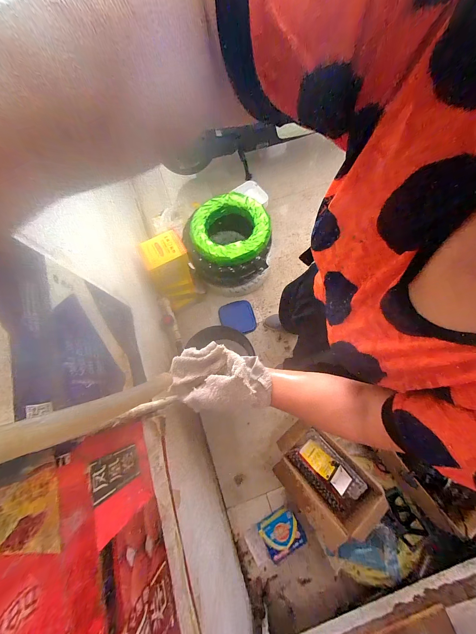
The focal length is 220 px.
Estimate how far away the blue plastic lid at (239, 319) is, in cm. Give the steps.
Opposite edges: (218, 317), (255, 317)
Physical size: about 22.0 cm
Size in the image = 255 - 218 = 37 px
Depth = focal length * physical size / size in the image = 220 * 22.0 / 37 = 130.8 cm
